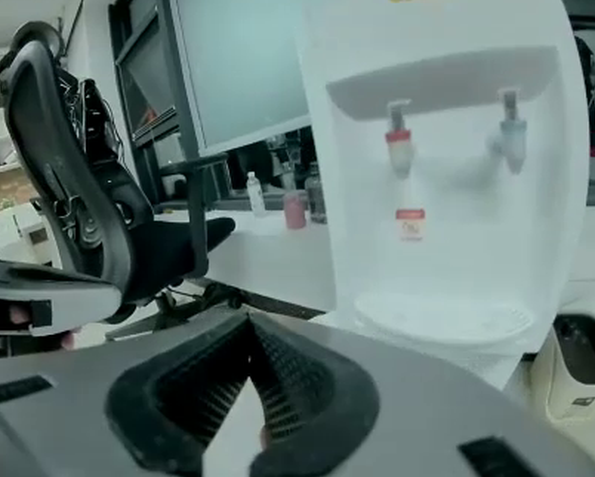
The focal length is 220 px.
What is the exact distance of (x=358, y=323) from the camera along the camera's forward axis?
329mm

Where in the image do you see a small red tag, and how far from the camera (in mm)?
(410, 221), 264 mm

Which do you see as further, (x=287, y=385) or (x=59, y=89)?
(x=59, y=89)

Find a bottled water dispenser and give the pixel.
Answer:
(447,141)

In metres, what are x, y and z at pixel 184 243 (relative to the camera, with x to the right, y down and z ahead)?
(-0.313, 0.022, 0.574)

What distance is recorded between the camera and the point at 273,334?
9.4 centimetres

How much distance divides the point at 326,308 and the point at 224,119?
1068mm

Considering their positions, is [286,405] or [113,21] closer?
[286,405]

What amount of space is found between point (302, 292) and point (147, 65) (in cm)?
196.9

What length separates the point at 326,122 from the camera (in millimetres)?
229

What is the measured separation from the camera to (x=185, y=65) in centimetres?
99.0

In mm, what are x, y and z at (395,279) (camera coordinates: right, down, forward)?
(133, 57, 303)

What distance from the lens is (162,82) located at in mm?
1178

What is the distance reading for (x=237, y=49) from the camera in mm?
839

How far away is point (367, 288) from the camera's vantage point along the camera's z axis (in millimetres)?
317

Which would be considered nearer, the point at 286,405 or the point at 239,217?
the point at 286,405

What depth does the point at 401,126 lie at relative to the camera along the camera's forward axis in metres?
0.18

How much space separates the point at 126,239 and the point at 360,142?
49.5 cm

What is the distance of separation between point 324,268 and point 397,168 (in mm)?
558
